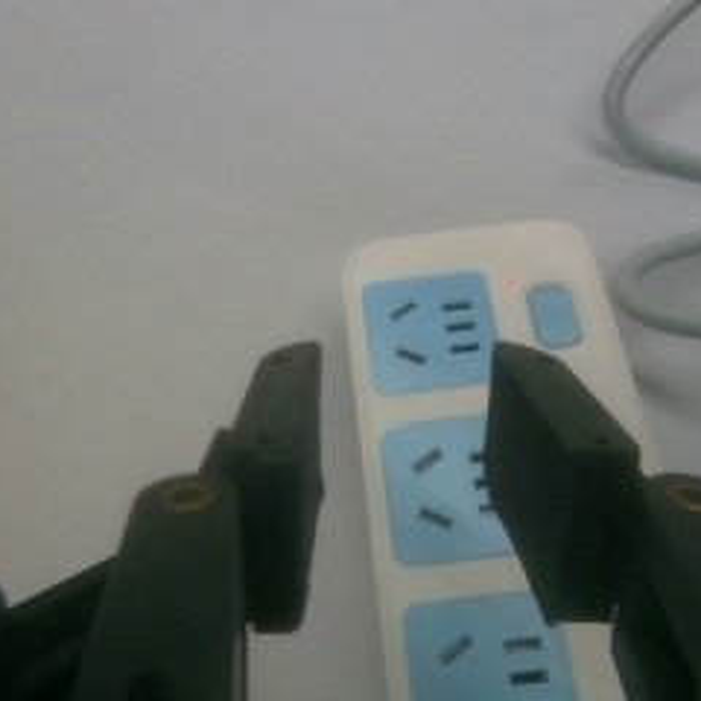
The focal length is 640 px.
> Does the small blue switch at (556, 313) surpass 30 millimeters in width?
no
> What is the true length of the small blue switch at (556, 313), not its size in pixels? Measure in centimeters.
2 centimeters
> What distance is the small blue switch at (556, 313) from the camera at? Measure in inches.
7 inches
